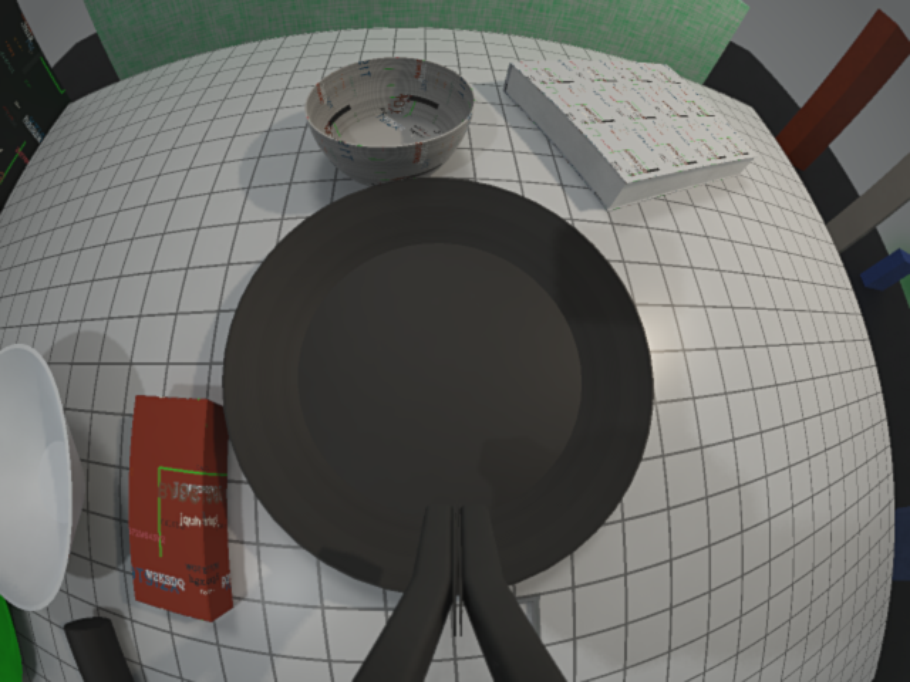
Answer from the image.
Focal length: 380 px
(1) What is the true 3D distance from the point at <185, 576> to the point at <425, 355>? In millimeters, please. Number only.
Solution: 157
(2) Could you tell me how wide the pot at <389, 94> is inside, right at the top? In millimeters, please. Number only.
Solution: 101
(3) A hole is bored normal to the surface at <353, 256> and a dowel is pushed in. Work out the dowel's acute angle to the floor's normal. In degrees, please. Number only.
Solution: 32
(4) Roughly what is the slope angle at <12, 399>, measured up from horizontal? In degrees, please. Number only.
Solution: 48
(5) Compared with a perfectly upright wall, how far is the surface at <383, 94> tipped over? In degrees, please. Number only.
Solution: 20
